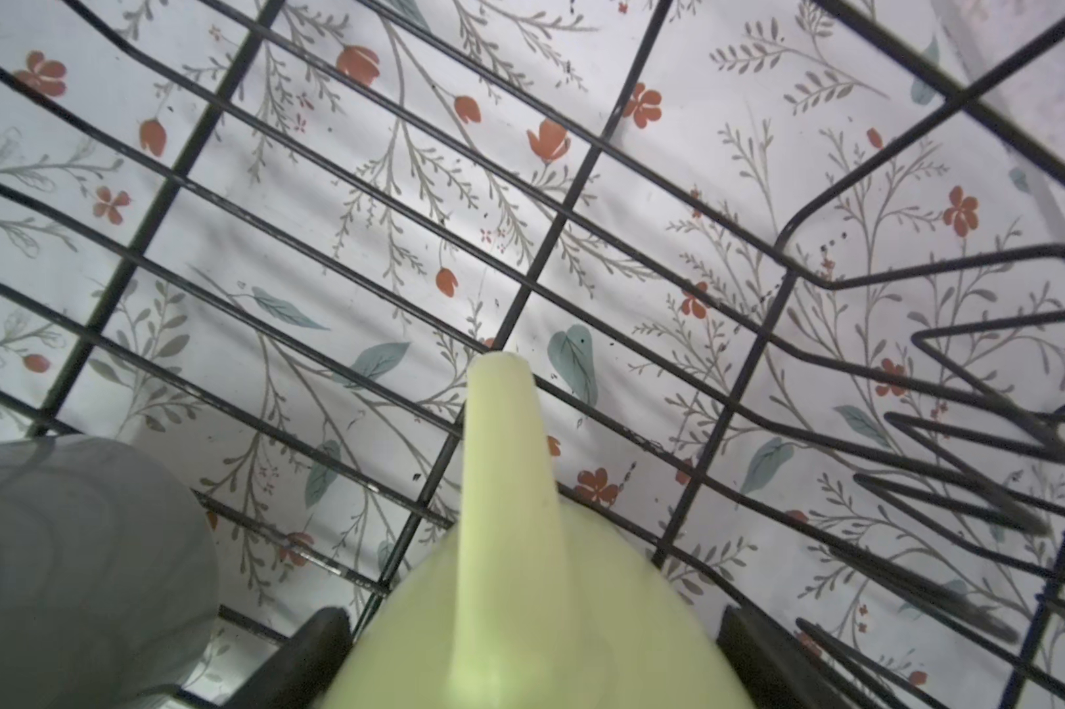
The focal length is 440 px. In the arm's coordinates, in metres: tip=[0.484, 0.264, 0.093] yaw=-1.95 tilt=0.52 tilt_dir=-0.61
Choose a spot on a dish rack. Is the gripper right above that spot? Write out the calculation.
Dish rack: at (942, 605)
Spot straight below the gripper: (507, 534)
Gap right in the picture ~ 0.183 m
Gap up in the picture ~ -0.036 m
Picture right, in the arm's axes = (cos(yaw), sin(yaw)) = (cos(-1.95), sin(-1.95)) = (-0.370, -0.929)
Picture up, in the arm's axes = (-sin(yaw), cos(yaw)) = (0.929, -0.370)
Move = gap right * picture right + gap up * picture up = 0.183 * (-0.370, -0.929) + (-0.036) * (0.929, -0.370) = (-0.101, -0.157) m
Goal = tip + move = (0.484, 0.264) + (-0.101, -0.157) = (0.383, 0.107) m
Distance to move = sqrt((-0.101)**2 + (-0.157)**2) = 0.187 m
Lined up (within 0.02 m)? 0.187 >= 0.02, so no
